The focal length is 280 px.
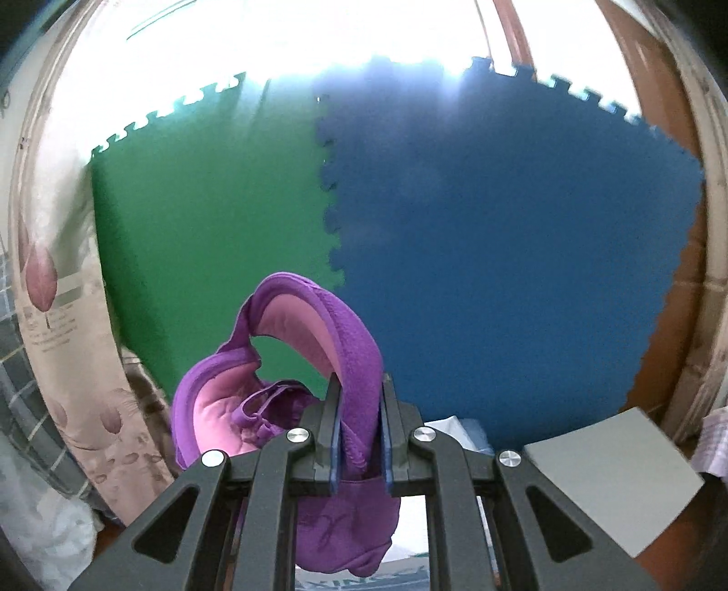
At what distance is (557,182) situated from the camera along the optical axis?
1.193 ft

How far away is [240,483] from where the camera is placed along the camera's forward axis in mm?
63

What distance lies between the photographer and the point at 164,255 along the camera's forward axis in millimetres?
439

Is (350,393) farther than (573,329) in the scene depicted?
No

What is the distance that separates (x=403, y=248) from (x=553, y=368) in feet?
1.310

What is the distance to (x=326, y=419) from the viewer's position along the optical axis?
0.087m

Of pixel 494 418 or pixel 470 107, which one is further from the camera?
pixel 494 418

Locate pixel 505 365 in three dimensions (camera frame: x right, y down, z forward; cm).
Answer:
(27.3, 10.9, 47.9)

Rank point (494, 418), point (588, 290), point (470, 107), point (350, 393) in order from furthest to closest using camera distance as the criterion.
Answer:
point (494, 418), point (588, 290), point (470, 107), point (350, 393)

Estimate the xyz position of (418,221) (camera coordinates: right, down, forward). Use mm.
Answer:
(86, -134, 412)

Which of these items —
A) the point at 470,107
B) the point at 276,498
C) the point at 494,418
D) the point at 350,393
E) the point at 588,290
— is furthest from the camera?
the point at 494,418

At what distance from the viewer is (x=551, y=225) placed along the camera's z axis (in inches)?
15.36

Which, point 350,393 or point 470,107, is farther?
point 470,107

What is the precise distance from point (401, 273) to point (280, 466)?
396mm

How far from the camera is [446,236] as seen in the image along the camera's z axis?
416 mm

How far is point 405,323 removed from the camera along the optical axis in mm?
465

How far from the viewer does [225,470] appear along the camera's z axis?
0.206 feet

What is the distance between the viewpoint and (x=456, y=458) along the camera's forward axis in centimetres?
6.7

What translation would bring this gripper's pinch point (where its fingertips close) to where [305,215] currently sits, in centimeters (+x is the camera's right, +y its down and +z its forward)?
(-8.8, -18.1, 28.7)

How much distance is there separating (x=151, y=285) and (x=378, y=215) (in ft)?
1.550

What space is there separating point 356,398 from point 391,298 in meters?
0.364

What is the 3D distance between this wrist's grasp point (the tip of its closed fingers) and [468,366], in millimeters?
410

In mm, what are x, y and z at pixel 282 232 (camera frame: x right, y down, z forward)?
(-127, -121, 427)

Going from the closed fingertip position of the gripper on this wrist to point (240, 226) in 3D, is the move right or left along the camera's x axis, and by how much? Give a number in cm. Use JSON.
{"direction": "left", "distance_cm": 20.3}

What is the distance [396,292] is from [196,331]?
392mm

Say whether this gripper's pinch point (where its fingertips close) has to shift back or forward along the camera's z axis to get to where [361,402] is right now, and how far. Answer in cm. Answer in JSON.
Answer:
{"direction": "back", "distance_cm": 3.6}

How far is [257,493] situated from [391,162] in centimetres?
42.8
